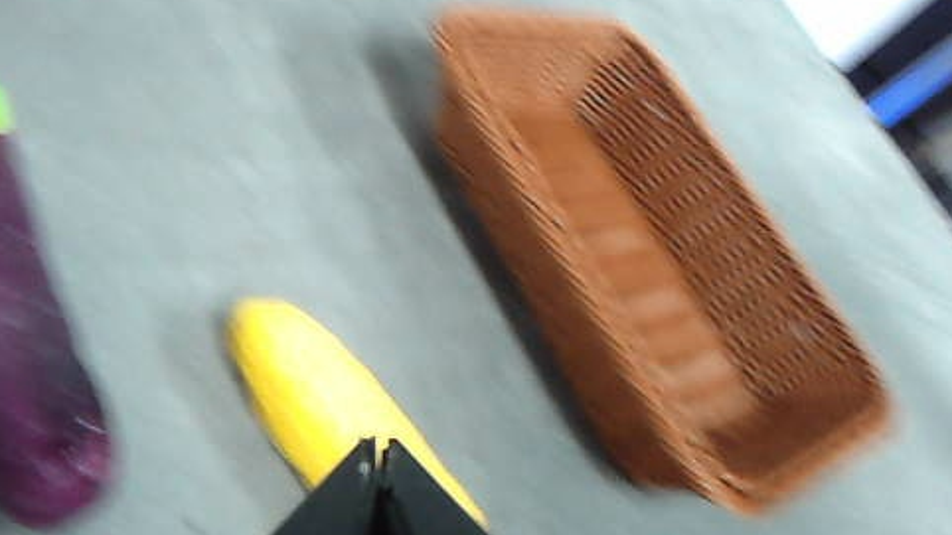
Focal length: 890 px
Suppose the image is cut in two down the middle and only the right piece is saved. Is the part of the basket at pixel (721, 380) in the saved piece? yes
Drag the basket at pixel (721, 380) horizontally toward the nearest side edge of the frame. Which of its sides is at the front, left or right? right
